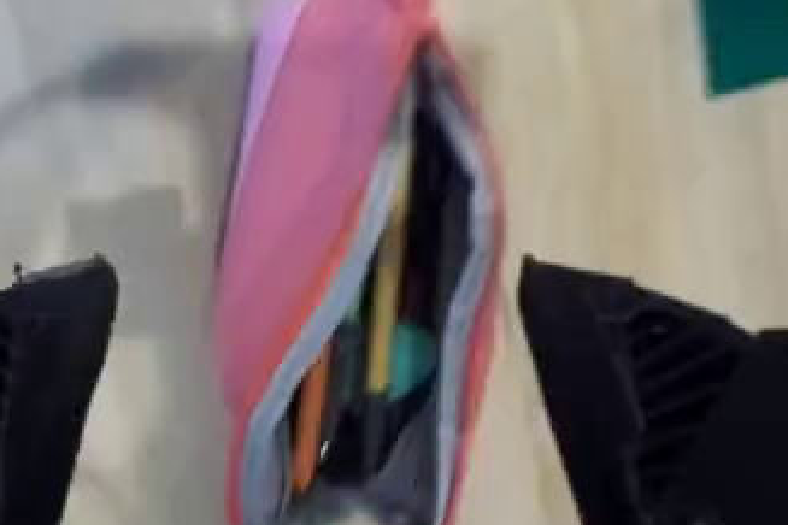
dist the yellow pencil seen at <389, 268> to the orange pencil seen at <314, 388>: 0.059 metres
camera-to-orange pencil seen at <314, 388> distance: 0.367 metres
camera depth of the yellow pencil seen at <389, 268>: 0.362 metres
